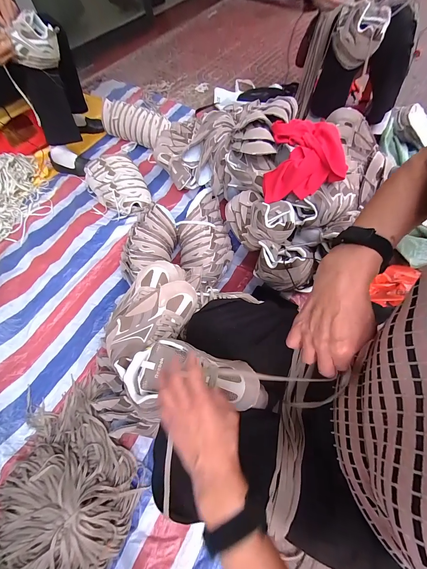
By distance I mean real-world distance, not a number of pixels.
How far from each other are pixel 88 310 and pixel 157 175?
2.221 ft

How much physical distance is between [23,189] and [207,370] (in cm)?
118.3

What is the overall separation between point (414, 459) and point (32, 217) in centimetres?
130.3

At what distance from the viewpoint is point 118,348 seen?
50.4cm

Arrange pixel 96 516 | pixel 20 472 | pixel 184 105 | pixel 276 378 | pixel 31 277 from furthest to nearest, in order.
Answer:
pixel 184 105, pixel 31 277, pixel 20 472, pixel 96 516, pixel 276 378

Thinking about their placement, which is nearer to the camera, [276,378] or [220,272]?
[276,378]

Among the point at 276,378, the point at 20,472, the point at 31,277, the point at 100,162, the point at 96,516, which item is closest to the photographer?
the point at 276,378

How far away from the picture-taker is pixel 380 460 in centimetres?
23.0

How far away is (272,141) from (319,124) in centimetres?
13.2

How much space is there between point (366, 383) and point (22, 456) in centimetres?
87.1

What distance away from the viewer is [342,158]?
69.5 centimetres

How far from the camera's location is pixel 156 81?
1.43 m

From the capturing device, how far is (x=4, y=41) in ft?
2.52

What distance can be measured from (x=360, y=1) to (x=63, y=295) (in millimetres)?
1393

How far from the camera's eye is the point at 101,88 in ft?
4.67

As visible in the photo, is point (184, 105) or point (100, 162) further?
point (184, 105)

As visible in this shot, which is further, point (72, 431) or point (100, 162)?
point (100, 162)

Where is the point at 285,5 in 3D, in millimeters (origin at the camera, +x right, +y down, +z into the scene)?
(491, -1888, 1680)

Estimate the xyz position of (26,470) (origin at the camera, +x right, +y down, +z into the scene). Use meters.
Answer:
(-0.451, 0.450, 0.599)

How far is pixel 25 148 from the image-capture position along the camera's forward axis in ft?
3.72

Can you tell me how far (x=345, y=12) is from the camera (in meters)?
0.80

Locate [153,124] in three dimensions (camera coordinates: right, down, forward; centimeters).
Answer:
(-26.7, -71.5, 110.8)

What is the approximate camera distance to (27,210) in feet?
3.46
